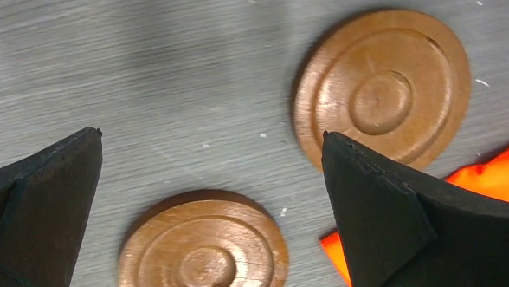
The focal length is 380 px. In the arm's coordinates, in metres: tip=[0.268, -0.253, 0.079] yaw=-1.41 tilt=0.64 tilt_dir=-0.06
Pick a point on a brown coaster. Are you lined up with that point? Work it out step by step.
Brown coaster: at (383, 84)
Spot straight below the gripper: (194, 96)
Gap right in the picture ≈ 0.110 m
Gap up in the picture ≈ 0.005 m
Picture right, in the arm's axes = (cos(yaw), sin(yaw)) = (cos(-1.41), sin(-1.41)) = (0.160, -0.987)
Picture up, in the arm's axes = (-sin(yaw), cos(yaw)) = (0.987, 0.160)
Move = gap right × picture right + gap up × picture up = 0.110 × (0.160, -0.987) + 0.005 × (0.987, 0.160) = (0.023, -0.108) m
Target = tip + move = (0.268, -0.253) + (0.023, -0.108) = (0.291, -0.361) m
Distance to move = √(0.023² + (-0.108)²) = 0.110 m
Lined up (within 0.02 m)? 0.110 ≥ 0.02, so no
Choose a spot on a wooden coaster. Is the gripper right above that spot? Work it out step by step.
Wooden coaster: at (202, 251)
Spot straight below the gripper: (194, 96)
Gap right in the picture ≈ 0.004 m
Gap up in the picture ≈ -0.100 m
Picture right, in the arm's axes = (cos(yaw), sin(yaw)) = (cos(-1.41), sin(-1.41)) = (0.160, -0.987)
Picture up, in the arm's axes = (-sin(yaw), cos(yaw)) = (0.987, 0.160)
Move = gap right × picture right + gap up × picture up = 0.004 × (0.160, -0.987) + (-0.100) × (0.987, 0.160) = (-0.098, -0.020) m
Target = tip + move = (0.268, -0.253) + (-0.098, -0.020) = (0.170, -0.273) m
Distance to move = √((-0.098)² + (-0.020)²) = 0.100 m
Lined up (within 0.02 m)? 0.100 ≥ 0.02, so no
